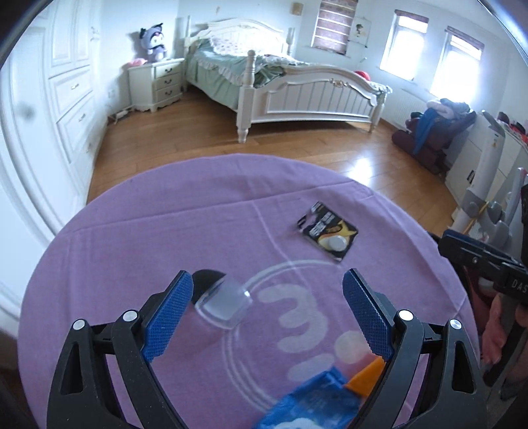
Query: Seen from the wrist camera, is moving the nightstand located at column 158, row 82 toward the black coin-battery card located at column 328, row 231 a move to the right or to the left?
Result: Right.
Query: Would the gripper, opening to 4.2 centimetres, be wide enough for the black coin-battery card located at column 328, row 231? (yes/no)
Result: No.
Query: If the robot picked up the black coin-battery card located at column 328, row 231, would it need to carry it left or right to reach the purple cloth located at column 132, row 238?
Result: Left.
